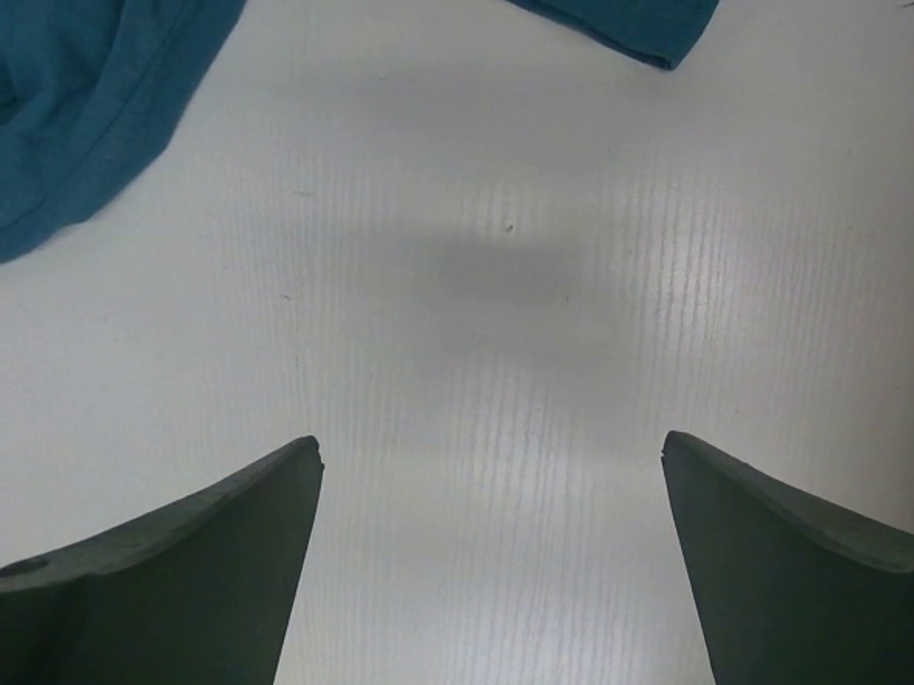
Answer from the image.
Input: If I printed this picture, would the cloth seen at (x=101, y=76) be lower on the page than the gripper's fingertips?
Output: no
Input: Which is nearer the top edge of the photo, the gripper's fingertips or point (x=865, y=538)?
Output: the gripper's fingertips
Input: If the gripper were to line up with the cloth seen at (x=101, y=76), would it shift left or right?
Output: left
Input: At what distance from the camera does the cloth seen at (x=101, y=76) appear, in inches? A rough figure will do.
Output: 9 inches
